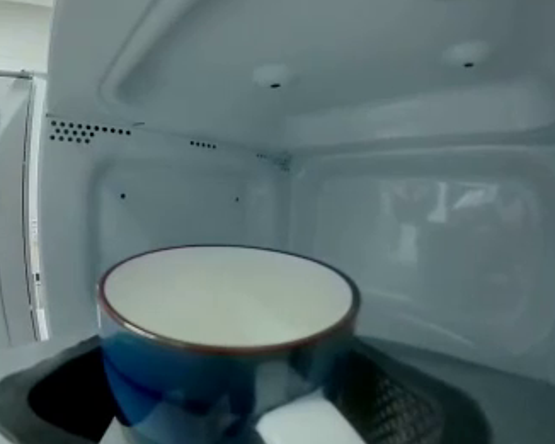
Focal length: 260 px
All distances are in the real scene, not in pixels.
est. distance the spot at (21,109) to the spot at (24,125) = 1.2 cm
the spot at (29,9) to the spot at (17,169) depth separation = 131.2 cm
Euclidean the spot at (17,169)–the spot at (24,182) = 1.1 cm
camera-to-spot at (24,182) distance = 12.9 cm
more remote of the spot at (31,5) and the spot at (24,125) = The spot at (31,5)
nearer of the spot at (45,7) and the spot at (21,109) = The spot at (21,109)
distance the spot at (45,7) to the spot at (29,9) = 17.7 cm
